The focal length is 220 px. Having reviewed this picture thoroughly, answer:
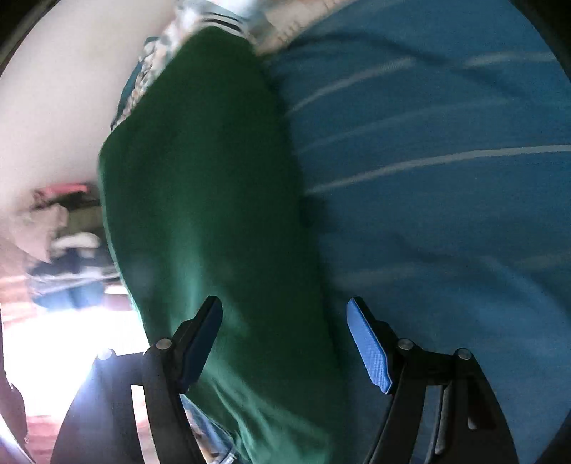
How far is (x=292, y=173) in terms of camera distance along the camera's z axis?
136 millimetres

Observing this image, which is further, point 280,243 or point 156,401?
point 280,243

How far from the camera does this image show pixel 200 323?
3.62 inches

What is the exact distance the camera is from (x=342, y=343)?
131 millimetres

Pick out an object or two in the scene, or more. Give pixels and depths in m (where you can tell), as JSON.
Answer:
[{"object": "bed cover", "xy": [428, 178]}, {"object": "pale wall", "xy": [71, 89]}, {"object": "green garment", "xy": [214, 196], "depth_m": 0.120}]

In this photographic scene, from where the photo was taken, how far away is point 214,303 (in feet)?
0.351

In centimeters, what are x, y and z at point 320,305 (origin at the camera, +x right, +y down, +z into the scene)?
(2.3, 4.1, 13.5)

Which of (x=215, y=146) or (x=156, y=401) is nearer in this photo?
(x=156, y=401)

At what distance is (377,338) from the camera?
0.254 ft

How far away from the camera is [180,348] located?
0.075 meters

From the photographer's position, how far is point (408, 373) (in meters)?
0.056

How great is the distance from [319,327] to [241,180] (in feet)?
0.338

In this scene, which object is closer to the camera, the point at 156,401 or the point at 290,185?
the point at 156,401

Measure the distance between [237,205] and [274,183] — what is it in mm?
27

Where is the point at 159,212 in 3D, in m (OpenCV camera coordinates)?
(-0.084, -0.019, 0.131)

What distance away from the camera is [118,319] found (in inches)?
53.80

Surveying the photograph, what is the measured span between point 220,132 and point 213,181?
0.106ft

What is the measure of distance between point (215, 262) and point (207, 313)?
0.105 ft
